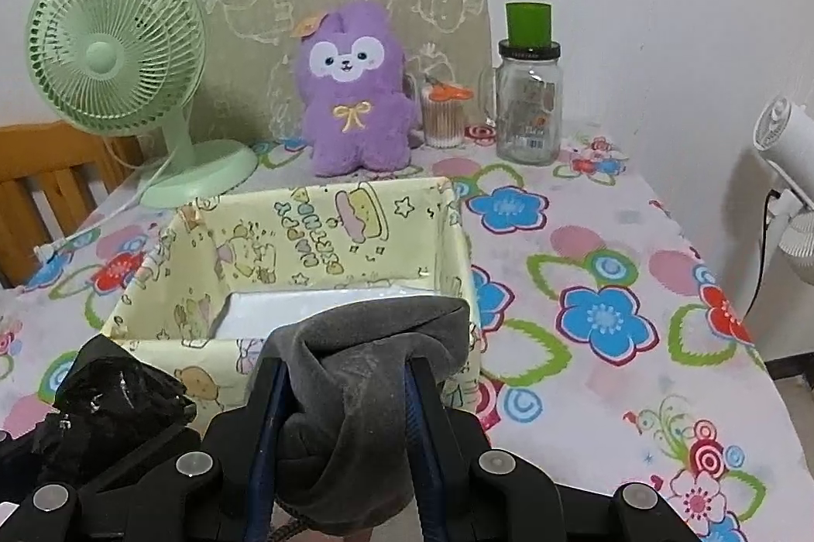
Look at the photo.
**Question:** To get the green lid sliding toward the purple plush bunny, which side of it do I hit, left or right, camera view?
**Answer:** right

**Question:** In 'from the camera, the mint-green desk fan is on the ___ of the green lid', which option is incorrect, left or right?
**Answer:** right

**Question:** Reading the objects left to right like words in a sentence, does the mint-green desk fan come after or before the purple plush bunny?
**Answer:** before

